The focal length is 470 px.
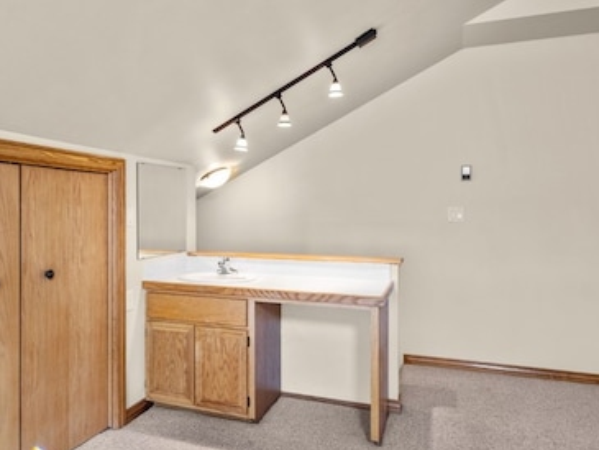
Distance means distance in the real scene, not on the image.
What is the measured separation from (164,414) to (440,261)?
94.6 inches

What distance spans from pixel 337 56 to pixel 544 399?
263 cm

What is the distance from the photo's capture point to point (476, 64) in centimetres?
380

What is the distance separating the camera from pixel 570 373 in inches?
147

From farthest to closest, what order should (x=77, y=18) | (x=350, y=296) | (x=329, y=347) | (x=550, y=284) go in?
(x=550, y=284), (x=329, y=347), (x=350, y=296), (x=77, y=18)

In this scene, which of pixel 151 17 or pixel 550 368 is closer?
pixel 151 17

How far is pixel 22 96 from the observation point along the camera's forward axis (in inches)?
68.1

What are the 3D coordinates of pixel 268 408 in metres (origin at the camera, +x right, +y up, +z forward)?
(-0.21, -1.16, 3.02)

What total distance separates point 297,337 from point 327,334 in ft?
0.69

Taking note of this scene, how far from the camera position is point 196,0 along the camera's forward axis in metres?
1.68

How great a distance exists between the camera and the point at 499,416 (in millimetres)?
3077

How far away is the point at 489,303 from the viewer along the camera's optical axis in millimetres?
3879

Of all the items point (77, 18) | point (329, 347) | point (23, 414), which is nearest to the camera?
point (77, 18)

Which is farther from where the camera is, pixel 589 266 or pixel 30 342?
pixel 589 266

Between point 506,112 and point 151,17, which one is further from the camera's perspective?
point 506,112

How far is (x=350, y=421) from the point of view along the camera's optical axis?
2920 millimetres

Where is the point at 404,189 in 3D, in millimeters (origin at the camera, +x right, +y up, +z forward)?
(838, 293, 4000)

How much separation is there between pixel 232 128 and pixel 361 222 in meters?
1.53

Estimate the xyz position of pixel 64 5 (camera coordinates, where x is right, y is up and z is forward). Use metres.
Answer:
(-0.73, 0.68, 1.39)

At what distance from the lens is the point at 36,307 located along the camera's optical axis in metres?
2.17

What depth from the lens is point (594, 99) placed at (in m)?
3.62

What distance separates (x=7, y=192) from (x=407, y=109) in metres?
3.01

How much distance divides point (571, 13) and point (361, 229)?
80.6 inches
